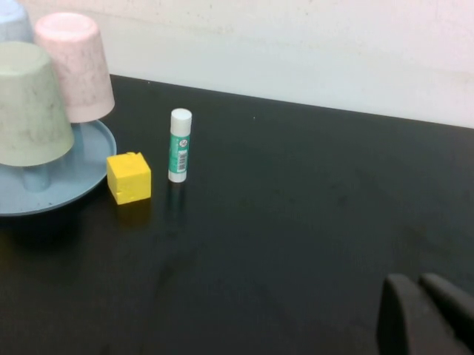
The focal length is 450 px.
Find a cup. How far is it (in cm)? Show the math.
Pixel: (29, 103)
Edges: (37, 46), (37, 165)
Size in the image = 165 - 46 = 119 px
True size ~ 8.0 cm
Depth = focal length * true size / size in the image = 450 * 8.0 / 119 = 30.3 cm
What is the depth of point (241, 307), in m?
0.324
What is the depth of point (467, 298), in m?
0.097
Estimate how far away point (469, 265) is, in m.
0.392
